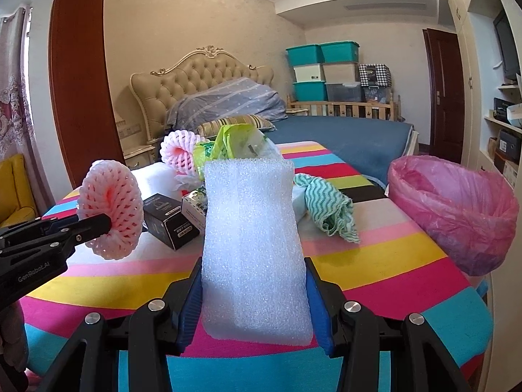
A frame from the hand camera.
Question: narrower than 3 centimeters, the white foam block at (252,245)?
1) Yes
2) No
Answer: 2

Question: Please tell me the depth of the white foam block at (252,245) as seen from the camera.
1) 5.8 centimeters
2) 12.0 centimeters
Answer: 2

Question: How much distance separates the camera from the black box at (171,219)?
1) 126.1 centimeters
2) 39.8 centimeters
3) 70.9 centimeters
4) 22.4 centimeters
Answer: 4

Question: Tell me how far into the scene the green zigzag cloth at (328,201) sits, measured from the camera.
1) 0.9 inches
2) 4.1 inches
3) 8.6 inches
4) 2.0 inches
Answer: 3

